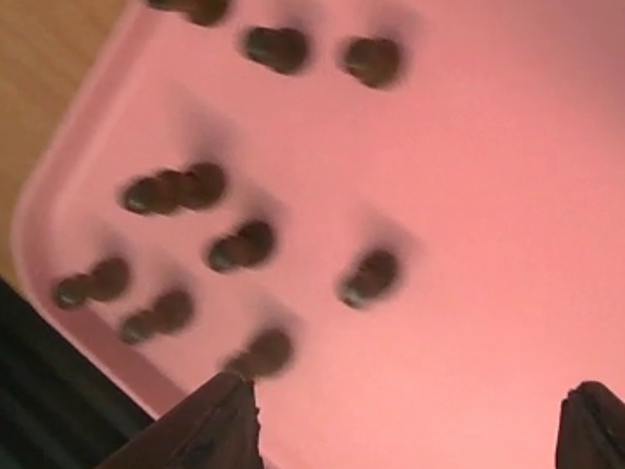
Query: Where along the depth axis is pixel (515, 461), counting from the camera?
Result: 8.4 in
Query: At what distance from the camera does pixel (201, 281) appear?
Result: 9.7 in
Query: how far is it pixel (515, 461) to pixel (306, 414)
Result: 2.8 in
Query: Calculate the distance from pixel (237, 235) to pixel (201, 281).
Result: 1.3 in
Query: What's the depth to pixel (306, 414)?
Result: 9.4 in
